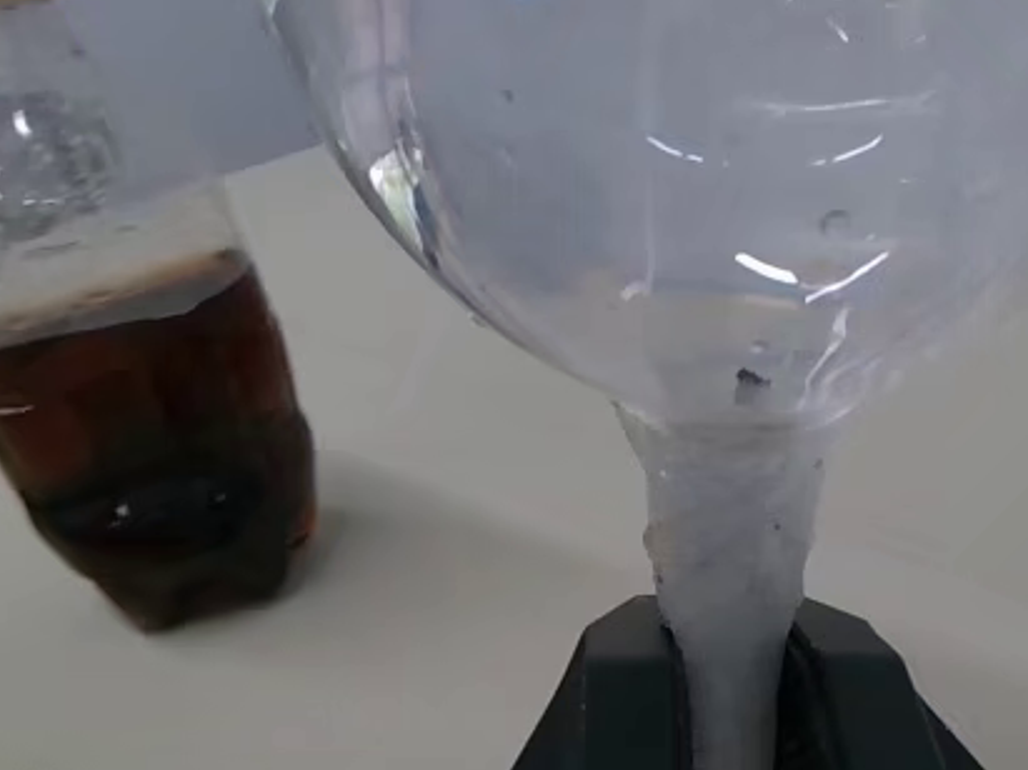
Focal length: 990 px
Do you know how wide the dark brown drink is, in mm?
69
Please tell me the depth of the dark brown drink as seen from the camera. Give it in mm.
231
